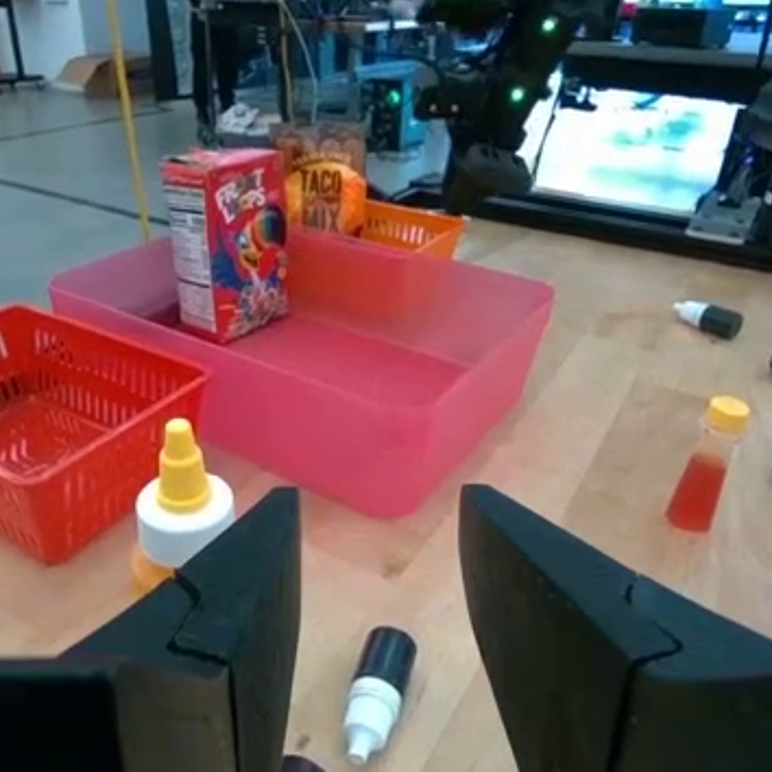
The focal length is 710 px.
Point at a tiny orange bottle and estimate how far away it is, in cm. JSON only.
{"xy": [694, 498], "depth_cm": 32.6}
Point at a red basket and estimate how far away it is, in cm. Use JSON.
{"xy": [16, 408], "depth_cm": 40.9}
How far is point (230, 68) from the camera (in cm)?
473.4
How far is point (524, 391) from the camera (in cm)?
44.5
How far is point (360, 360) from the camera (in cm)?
47.8
